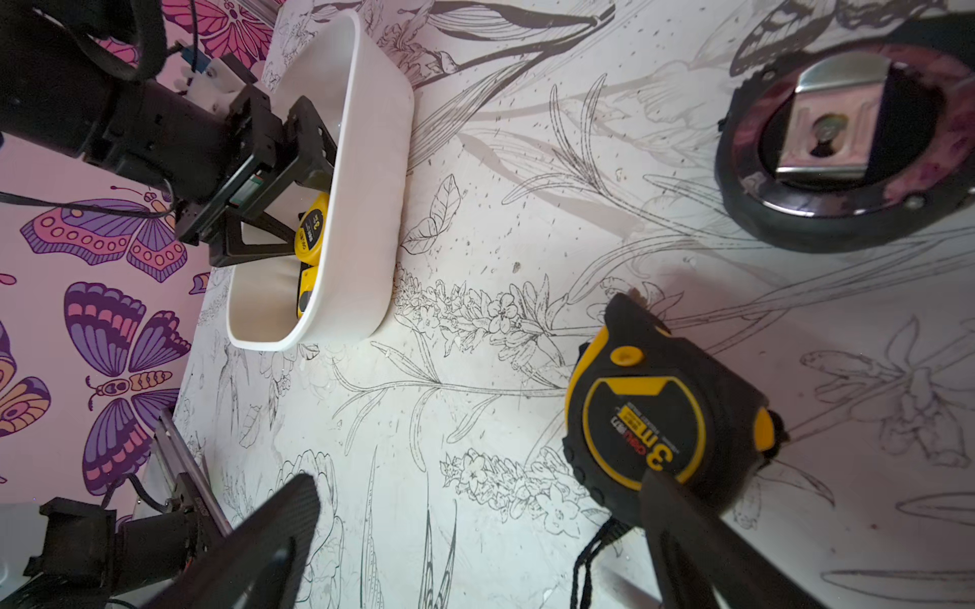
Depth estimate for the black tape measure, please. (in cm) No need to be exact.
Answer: 11
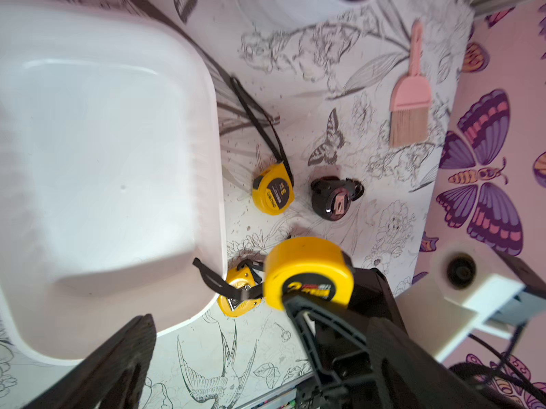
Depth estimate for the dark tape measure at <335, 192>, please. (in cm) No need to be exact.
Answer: 33
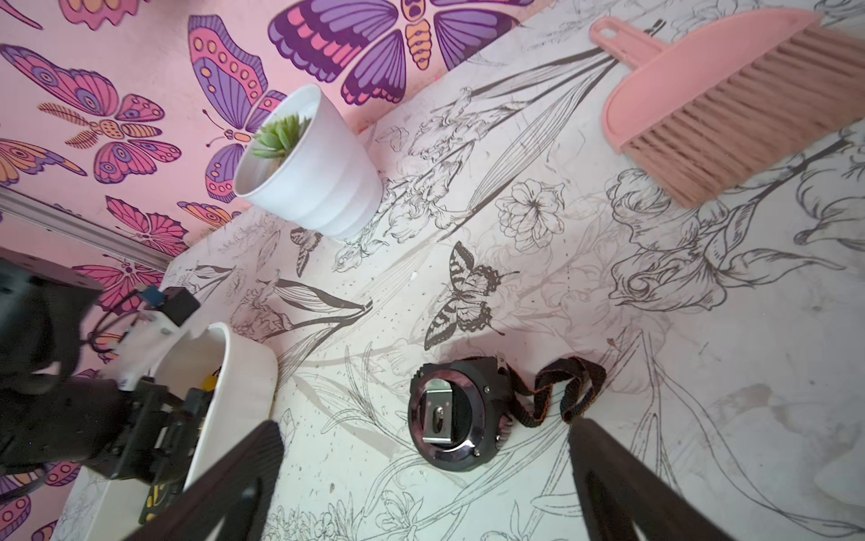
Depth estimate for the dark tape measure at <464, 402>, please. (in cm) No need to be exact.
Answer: 18
